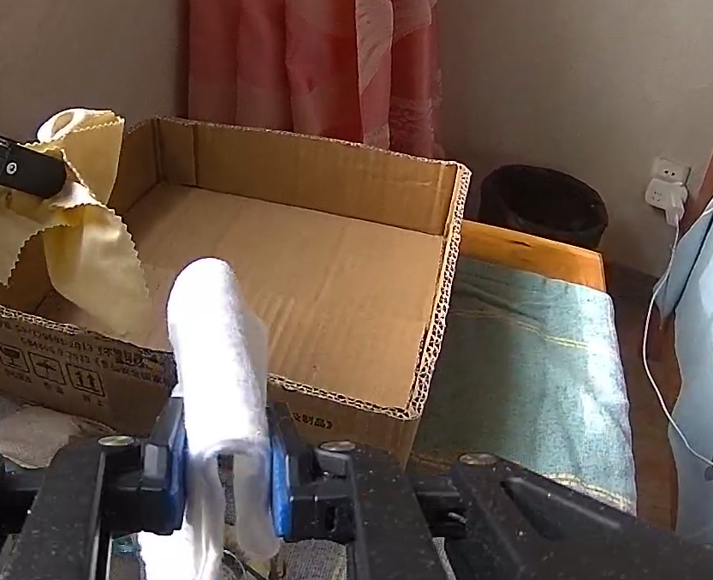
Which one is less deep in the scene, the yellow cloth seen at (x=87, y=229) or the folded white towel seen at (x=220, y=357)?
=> the folded white towel
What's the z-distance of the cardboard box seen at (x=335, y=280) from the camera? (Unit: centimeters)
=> 44.0 centimeters
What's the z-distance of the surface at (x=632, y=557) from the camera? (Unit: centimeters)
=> 6.6 centimeters
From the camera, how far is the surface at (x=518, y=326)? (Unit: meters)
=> 0.437 meters
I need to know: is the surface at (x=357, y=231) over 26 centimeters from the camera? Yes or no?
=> yes
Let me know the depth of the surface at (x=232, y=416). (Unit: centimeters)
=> 12.1 centimeters
